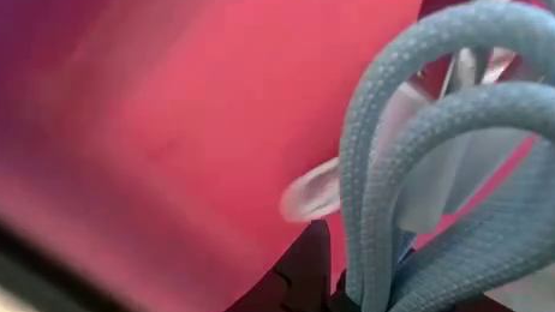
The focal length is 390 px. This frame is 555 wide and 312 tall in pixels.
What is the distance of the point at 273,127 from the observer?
7.52 inches

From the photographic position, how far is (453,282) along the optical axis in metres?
0.06

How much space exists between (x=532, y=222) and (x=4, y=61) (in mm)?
207

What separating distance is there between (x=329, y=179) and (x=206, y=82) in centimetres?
7.5

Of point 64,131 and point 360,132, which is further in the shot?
point 64,131

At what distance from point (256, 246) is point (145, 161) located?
0.07 metres

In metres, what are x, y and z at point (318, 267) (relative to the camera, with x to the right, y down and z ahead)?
(0.008, 0.022, 0.075)

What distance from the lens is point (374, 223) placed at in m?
0.06

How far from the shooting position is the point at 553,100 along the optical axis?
0.05 m

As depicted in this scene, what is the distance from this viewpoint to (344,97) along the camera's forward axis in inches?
7.23

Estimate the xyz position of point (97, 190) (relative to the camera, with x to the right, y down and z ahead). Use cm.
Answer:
(-9.1, 1.8, 20.3)

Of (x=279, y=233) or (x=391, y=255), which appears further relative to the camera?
(x=279, y=233)

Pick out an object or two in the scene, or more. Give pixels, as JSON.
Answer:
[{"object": "grey braided USB cable", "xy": [482, 151]}]

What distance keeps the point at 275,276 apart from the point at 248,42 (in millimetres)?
133

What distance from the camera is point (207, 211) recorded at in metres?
0.20

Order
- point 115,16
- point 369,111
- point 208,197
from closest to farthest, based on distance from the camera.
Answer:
point 369,111
point 115,16
point 208,197

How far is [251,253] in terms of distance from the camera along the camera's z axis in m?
0.21

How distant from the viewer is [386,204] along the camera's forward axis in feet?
0.19
